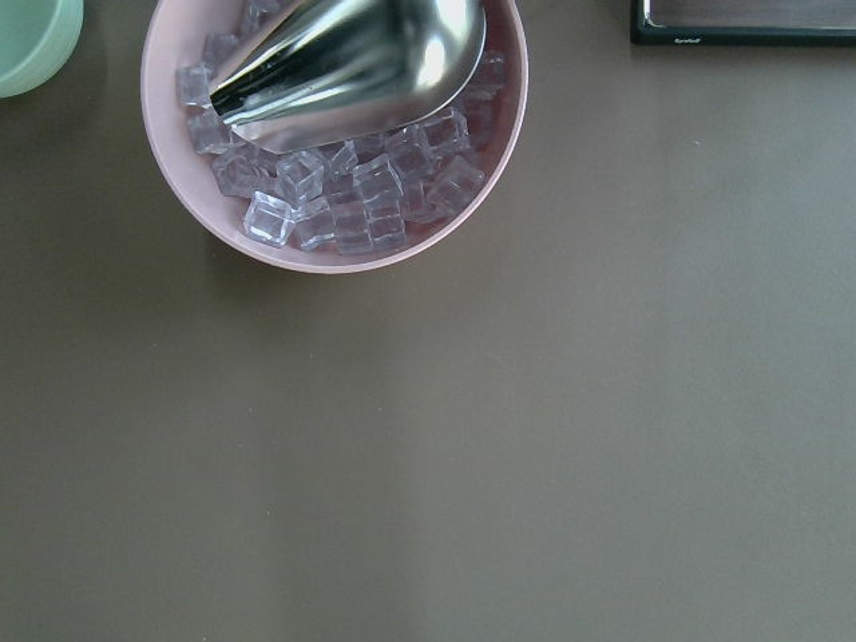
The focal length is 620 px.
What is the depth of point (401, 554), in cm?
41.4
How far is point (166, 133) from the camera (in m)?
0.34
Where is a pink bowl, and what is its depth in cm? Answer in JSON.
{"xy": [182, 23], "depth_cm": 34.1}
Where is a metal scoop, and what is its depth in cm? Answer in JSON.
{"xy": [340, 70], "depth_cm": 32.2}
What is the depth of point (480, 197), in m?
0.32
